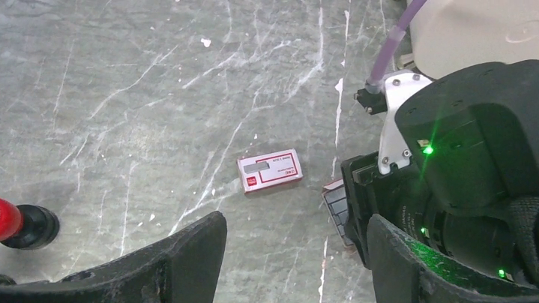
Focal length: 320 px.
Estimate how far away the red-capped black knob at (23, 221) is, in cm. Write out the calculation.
Physical size ≈ 3.9 cm
Edge pixels: (18, 248), (27, 205)
Apparent size = √((27 − 18)² + (248 − 205)²) = 44 px
Distance = focal length × physical size ÷ apparent size = 320 × 3.9 ÷ 44 = 28.4 cm
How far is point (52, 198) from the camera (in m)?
0.32
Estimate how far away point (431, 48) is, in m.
0.39
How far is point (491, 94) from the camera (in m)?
0.14
